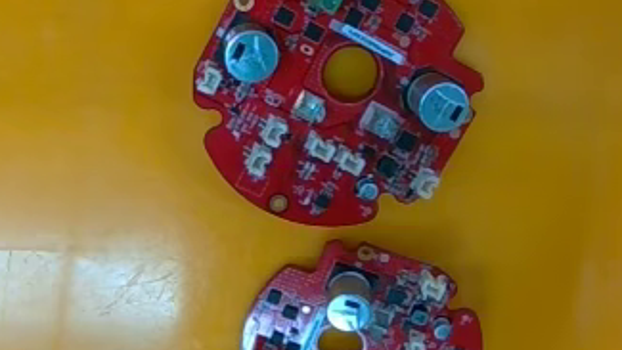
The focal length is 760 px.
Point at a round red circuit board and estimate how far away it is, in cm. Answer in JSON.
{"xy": [278, 131], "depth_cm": 24.5}
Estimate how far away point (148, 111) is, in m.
0.254
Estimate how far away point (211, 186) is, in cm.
26.7
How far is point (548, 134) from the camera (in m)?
0.267
